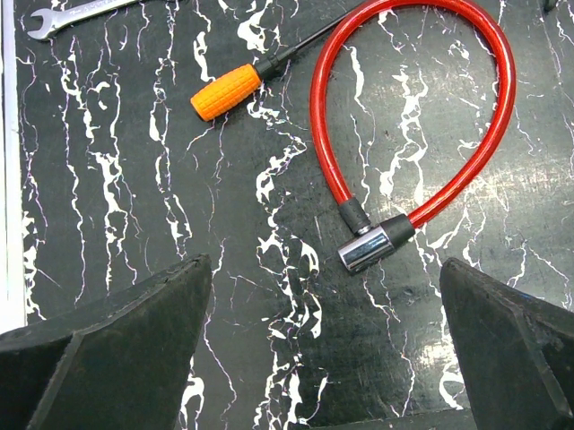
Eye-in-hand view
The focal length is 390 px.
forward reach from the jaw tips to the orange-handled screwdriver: 0.214 metres
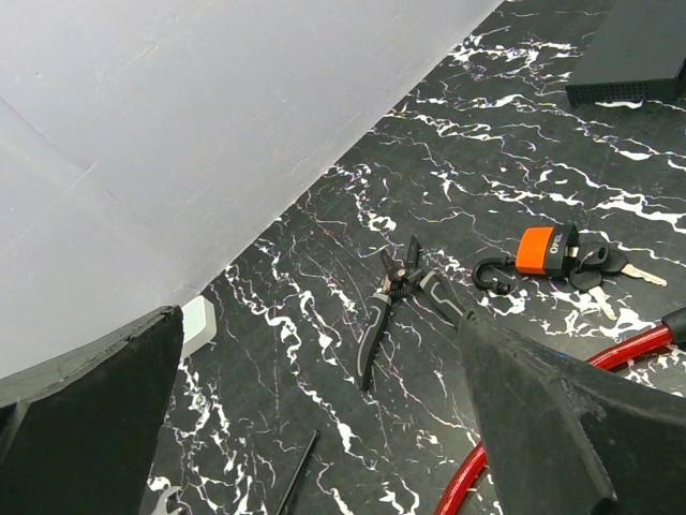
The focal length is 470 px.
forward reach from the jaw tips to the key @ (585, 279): 0.147 metres
